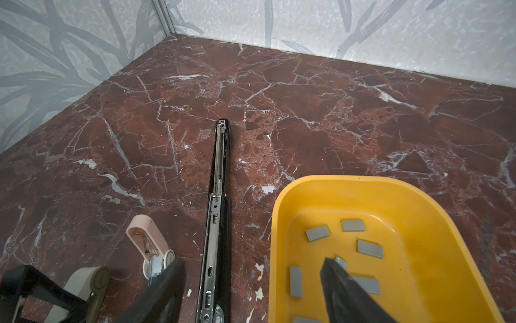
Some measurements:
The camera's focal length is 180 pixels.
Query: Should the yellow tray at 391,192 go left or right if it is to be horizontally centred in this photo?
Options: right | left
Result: left
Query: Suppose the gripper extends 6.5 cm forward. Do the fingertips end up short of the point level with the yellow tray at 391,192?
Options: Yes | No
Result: Yes
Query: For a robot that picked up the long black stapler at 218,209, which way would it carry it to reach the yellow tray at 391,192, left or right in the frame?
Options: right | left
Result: right
